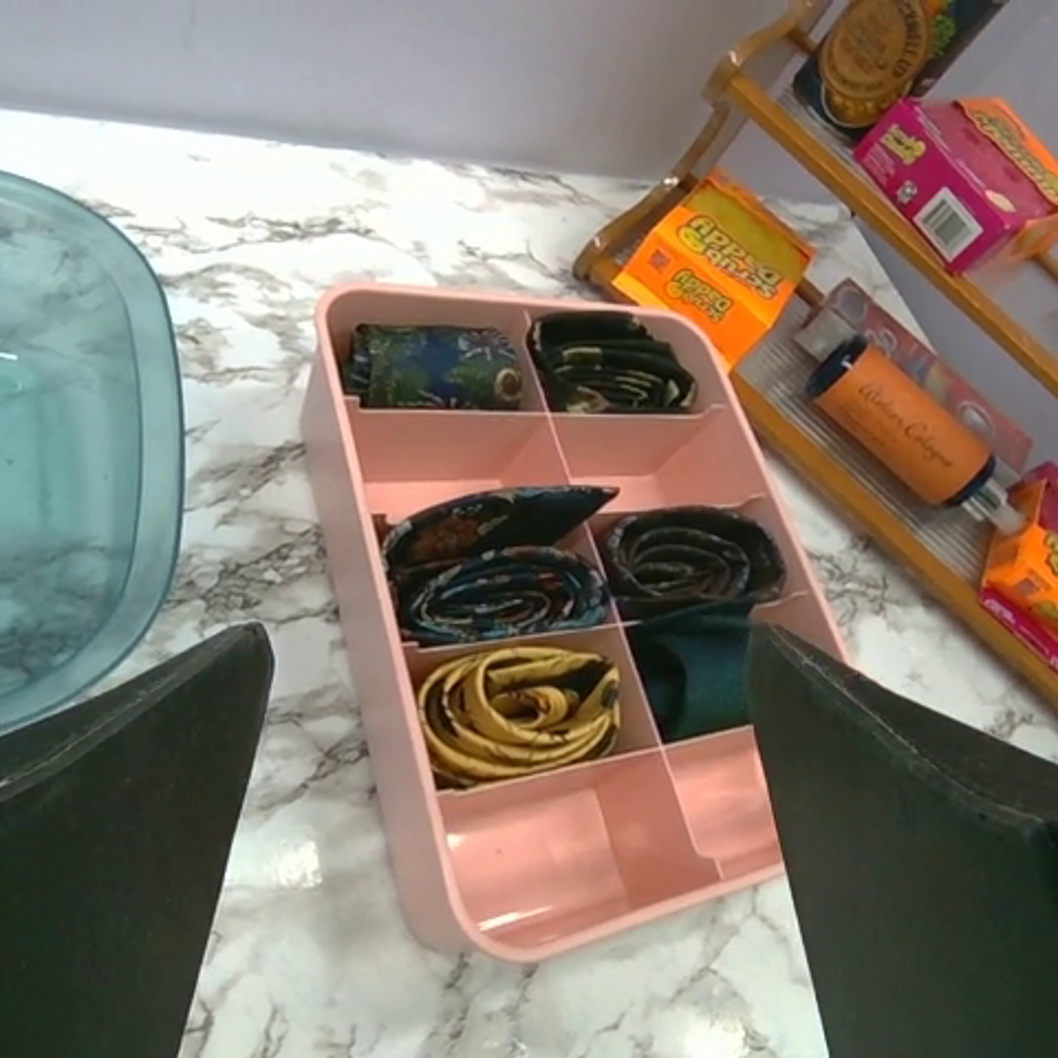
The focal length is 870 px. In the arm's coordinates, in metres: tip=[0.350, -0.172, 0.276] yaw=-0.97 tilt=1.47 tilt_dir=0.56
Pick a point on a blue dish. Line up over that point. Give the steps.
Blue dish: at (7, 463)
Going straight down, the gripper lands at: (257, 911)
Gap right in the picture ≈ -0.143 m
Gap up in the picture ≈ 0.175 m
Picture right, in the arm's axes = (cos(yaw), sin(yaw)) = (cos(-0.97), sin(-0.97)) = (0.565, -0.825)
Picture up, in the arm's axes = (-sin(yaw), cos(yaw)) = (0.825, 0.565)
Move = gap right · picture right + gap up · picture up = -0.143 · (0.565, -0.825) + 0.175 · (0.825, 0.565) = (0.064, 0.217) m
Target = tip + move = (0.350, -0.172) + (0.064, 0.217) = (0.414, 0.045) m
Distance to move = √(0.064² + 0.217²) = 0.226 m
Lined up to begin with (within 0.02 m)? 0.226 ≥ 0.02, so no
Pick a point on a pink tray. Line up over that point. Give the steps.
Pink tray: at (525, 869)
Going straight down, the gripper lands at: (257, 911)
Gap right in the picture ≈ 0.116 m
Gap up in the picture ≈ 0.028 m
Picture right, in the arm's axes = (cos(yaw), sin(yaw)) = (cos(-0.97), sin(-0.97)) = (0.565, -0.825)
Picture up, in the arm's axes = (-sin(yaw), cos(yaw)) = (0.825, 0.565)
Move = gap right · picture right + gap up · picture up = 0.116 · (0.565, -0.825) + 0.028 · (0.825, 0.565) = (0.089, -0.080) m
Target = tip + move = (0.350, -0.172) + (0.089, -0.080) = (0.439, -0.252) m
Distance to move = √(0.089² + (-0.080)²) = 0.120 m
Lined up to begin with (within 0.02 m)? 0.120 ≥ 0.02, so no
